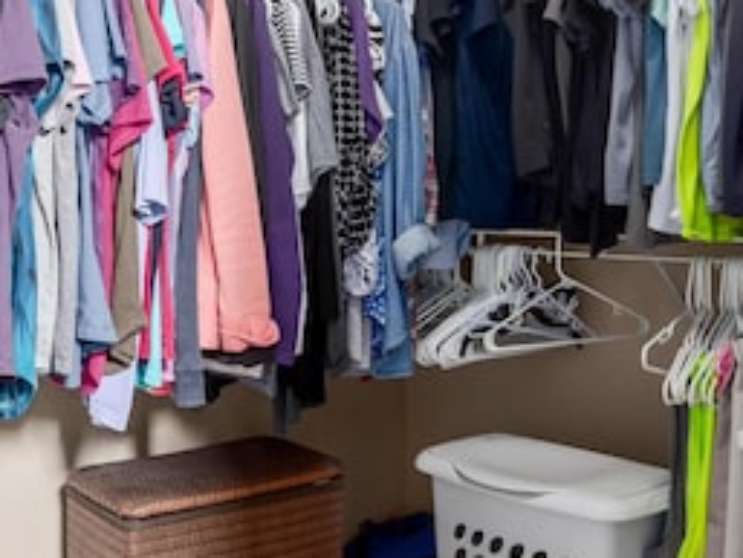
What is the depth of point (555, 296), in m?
2.41
